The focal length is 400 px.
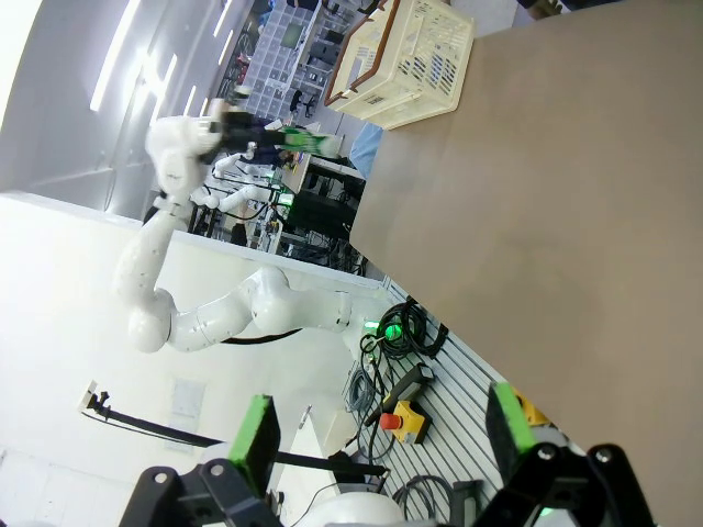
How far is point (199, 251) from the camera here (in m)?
1.251

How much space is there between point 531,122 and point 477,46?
1.134 feet

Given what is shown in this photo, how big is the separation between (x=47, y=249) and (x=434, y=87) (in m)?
1.325

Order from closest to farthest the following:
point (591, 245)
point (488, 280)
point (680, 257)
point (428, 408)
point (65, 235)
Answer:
point (680, 257)
point (591, 245)
point (488, 280)
point (428, 408)
point (65, 235)

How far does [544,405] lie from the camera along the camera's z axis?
45.6 cm

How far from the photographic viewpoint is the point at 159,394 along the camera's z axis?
4.393ft

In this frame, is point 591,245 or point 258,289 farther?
point 258,289

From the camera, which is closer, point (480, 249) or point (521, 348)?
point (521, 348)

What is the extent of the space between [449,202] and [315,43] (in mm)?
4486

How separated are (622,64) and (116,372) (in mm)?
1639

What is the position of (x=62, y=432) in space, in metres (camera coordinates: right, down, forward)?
(-1.157, 0.653, 1.284)

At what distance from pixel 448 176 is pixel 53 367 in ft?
4.946

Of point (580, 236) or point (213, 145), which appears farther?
point (213, 145)

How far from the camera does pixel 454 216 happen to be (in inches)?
31.43

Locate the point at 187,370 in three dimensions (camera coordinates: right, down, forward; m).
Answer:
(-0.551, 0.344, 1.344)

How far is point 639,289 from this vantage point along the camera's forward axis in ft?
1.155

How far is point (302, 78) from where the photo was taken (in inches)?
175.38

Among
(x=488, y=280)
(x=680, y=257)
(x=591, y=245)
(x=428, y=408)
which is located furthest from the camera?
(x=428, y=408)

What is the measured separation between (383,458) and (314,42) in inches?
188.99

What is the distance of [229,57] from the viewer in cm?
439.5

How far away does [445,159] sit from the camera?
0.882 meters

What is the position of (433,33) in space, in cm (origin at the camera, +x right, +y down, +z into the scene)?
(20.5, -53.0, 74.7)

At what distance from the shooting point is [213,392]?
4.535 feet
